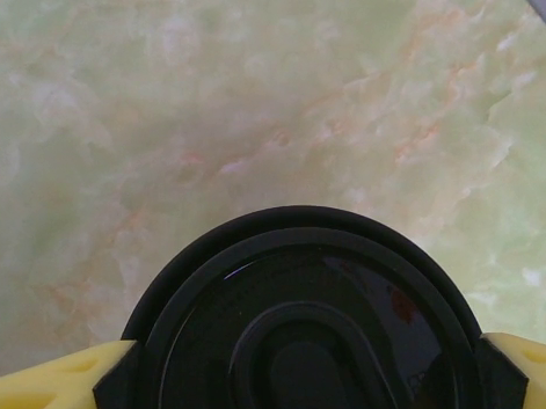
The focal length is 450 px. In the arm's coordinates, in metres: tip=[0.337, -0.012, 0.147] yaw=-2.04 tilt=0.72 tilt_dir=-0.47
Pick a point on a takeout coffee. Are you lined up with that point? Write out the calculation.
Takeout coffee: pixel (298, 299)
Spot straight below the gripper: (309, 360)
Gap right in the picture ≈ -0.002 m
Gap up in the picture ≈ 0.013 m
Picture right, in the arm's axes = (cos(yaw), sin(yaw)) = (cos(-2.04), sin(-2.04)) = (-0.452, -0.892)
Picture up, in the arm's axes = (-sin(yaw), cos(yaw)) = (0.892, -0.452)
Move = gap right · picture right + gap up · picture up = -0.002 · (-0.452, -0.892) + 0.013 · (0.892, -0.452) = (0.013, -0.004) m
Goal = tip + move = (0.337, -0.012) + (0.013, -0.004) = (0.350, -0.016) m
Distance to move = √(0.013² + (-0.004)²) = 0.014 m
Lined up (within 0.02 m)? 0.014 < 0.02, so yes
